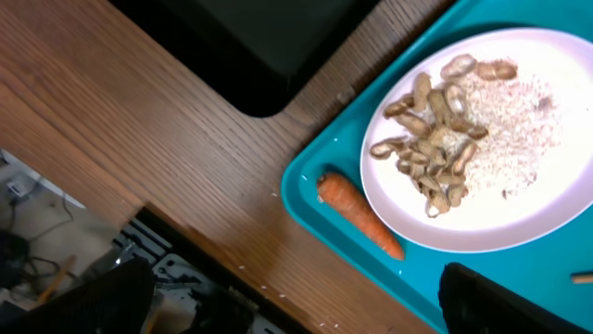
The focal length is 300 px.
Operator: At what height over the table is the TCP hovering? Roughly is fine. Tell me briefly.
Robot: I'd estimate 18 centimeters.
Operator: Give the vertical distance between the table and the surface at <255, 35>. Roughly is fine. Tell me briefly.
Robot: Its height is 0 centimeters.
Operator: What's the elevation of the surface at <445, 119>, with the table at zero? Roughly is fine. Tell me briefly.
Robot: It's 2 centimeters up.
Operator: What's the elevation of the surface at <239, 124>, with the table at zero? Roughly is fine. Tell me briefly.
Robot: Its height is 0 centimeters.
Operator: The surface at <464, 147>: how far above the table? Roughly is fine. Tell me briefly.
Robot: It's 2 centimeters up.
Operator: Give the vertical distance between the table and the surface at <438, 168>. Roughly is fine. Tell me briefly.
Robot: Its height is 2 centimeters.
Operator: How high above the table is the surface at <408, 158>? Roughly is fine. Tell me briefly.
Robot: Its height is 2 centimeters.
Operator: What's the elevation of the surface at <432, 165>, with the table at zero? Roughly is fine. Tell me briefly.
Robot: It's 2 centimeters up.
